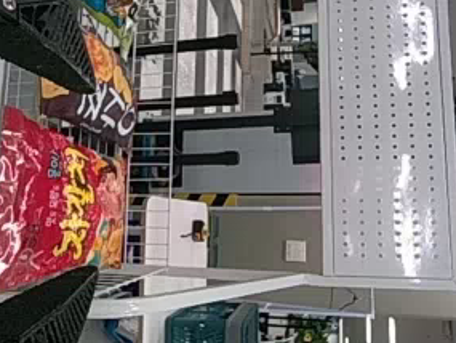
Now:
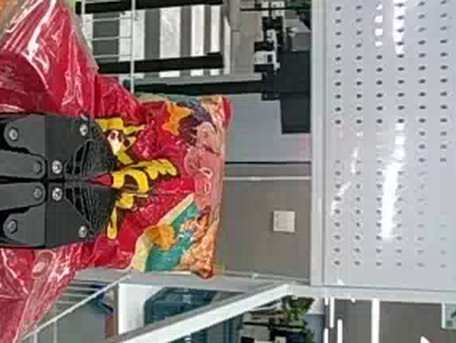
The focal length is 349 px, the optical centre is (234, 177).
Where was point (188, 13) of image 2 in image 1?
[202, 58]
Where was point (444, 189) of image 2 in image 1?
[433, 192]
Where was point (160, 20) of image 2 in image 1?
[177, 63]
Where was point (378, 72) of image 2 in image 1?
[374, 98]
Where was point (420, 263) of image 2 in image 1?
[416, 255]
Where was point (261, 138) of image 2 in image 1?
[274, 170]
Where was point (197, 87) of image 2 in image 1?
[210, 121]
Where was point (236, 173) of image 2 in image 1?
[249, 204]
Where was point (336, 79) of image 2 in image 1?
[340, 103]
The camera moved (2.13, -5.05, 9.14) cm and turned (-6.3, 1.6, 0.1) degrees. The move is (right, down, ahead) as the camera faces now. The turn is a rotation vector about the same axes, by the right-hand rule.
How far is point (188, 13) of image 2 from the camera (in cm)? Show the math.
In image 1: (202, 58)
Lens distortion: small
Corrected for the turn = (202, 58) rotated by (6.3, -1.6, -0.1) degrees = (190, 13)
Disparity in x = 190 - 188 = 2 px, too small to triangulate
Depth ~ 404.1 cm
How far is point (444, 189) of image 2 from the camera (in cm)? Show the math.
In image 1: (433, 192)
Lens distortion: small
Corrected for the turn = (433, 192) rotated by (6.3, -1.6, -0.1) degrees = (421, 153)
Disparity in y = 153 - 189 = -36 px
Pixels from centre = 153 - 177 = -24 px
Depth = (focal length * move down - pixels from centre * move ahead) / disparity = (349 * (-5.05) - (-24) * 9.14) / (-36) = (-1762.45 - (-219.36)) / (-36) = -1543.09 / (-36) = 42.9 cm
